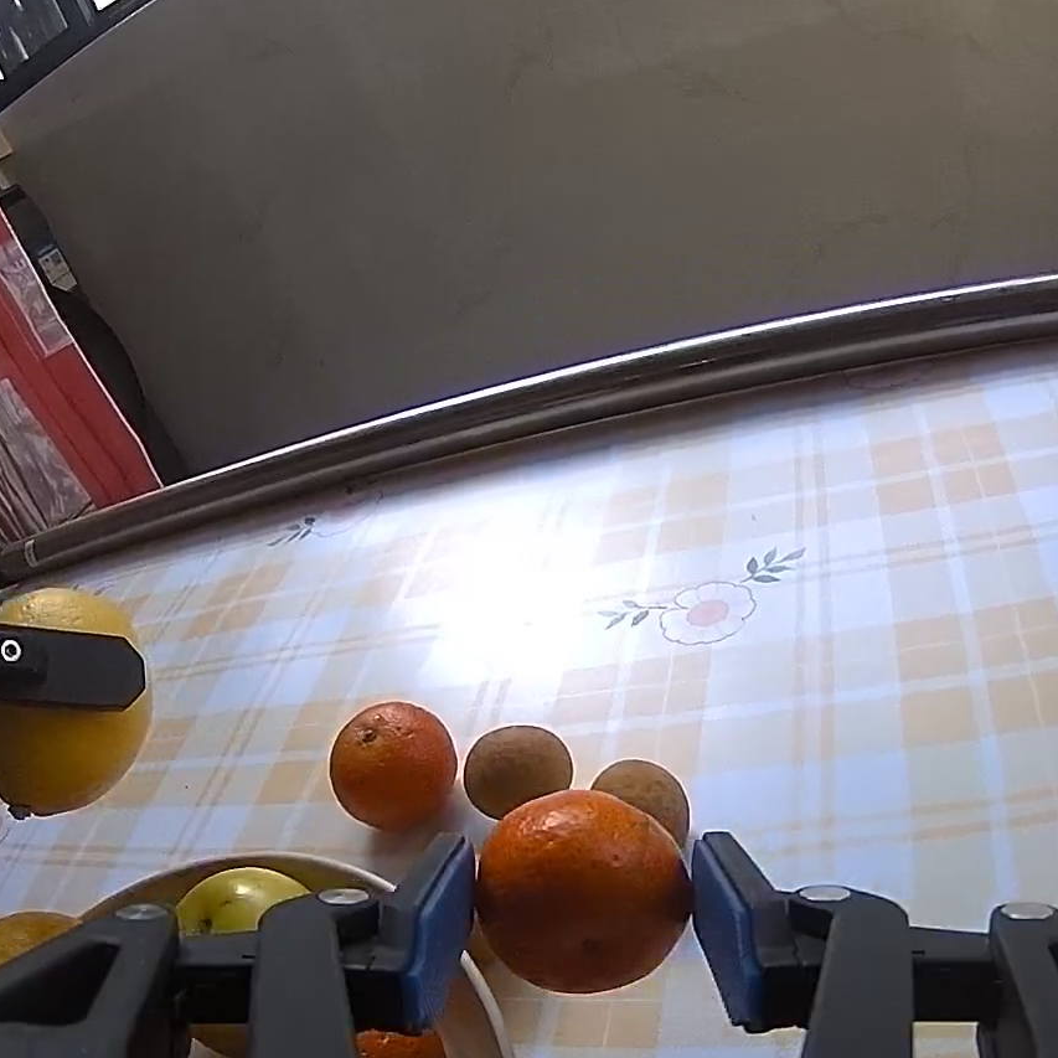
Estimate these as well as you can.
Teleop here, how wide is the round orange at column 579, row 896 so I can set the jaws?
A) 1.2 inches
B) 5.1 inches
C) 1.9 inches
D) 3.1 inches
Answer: A)
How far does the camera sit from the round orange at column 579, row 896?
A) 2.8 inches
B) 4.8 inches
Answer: B)
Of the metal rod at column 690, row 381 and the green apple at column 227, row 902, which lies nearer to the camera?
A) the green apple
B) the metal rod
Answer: A)
